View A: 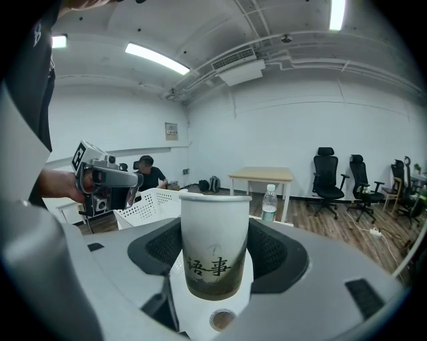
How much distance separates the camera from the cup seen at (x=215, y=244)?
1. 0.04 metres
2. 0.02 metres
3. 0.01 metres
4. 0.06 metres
4. 0.06 metres

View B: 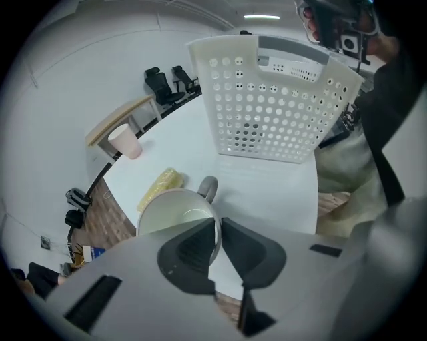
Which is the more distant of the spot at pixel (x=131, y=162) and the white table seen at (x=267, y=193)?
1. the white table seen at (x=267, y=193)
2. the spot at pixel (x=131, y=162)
2. the spot at pixel (x=131, y=162)

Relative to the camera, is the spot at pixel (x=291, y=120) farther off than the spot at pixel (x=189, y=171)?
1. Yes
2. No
2. No

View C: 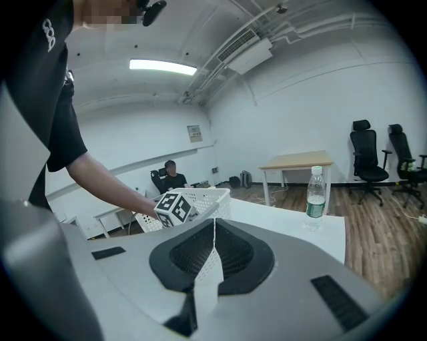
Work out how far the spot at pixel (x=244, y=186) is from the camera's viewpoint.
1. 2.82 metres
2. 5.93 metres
1. 2.82 metres

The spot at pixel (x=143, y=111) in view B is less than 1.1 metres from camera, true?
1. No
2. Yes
1. No

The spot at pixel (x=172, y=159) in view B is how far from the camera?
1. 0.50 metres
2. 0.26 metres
2. 0.26 metres

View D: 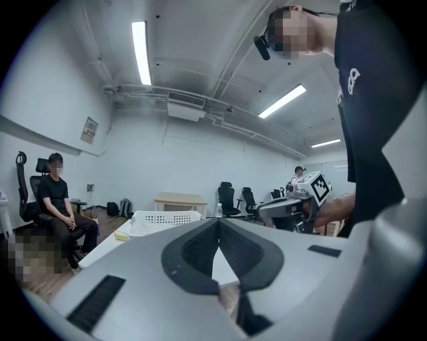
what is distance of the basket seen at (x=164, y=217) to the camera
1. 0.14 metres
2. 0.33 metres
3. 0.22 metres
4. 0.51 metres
4. 0.51 metres

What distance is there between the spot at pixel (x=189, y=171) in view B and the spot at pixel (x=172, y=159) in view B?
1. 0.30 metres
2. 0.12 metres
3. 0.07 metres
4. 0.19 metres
3. 0.07 metres

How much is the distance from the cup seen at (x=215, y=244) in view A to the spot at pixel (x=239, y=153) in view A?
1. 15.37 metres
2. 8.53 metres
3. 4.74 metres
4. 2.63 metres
4. 2.63 metres

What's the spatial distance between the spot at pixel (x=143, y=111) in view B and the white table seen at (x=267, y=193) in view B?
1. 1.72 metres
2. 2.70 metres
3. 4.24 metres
2. 2.70 metres

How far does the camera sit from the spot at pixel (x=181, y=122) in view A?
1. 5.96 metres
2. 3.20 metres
2. 3.20 metres

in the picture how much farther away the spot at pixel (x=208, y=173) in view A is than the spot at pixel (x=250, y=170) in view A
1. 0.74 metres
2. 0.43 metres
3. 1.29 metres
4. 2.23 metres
3. 1.29 metres

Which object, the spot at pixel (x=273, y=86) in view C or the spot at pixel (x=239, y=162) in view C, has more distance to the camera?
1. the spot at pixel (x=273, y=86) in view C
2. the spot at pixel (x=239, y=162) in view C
2. the spot at pixel (x=239, y=162) in view C

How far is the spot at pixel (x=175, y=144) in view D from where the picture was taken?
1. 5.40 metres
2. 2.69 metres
2. 2.69 metres

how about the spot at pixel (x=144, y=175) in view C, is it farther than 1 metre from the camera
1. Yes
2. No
1. Yes

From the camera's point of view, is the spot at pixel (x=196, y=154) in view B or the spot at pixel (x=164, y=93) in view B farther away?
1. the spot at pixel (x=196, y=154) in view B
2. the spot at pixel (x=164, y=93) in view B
2. the spot at pixel (x=164, y=93) in view B

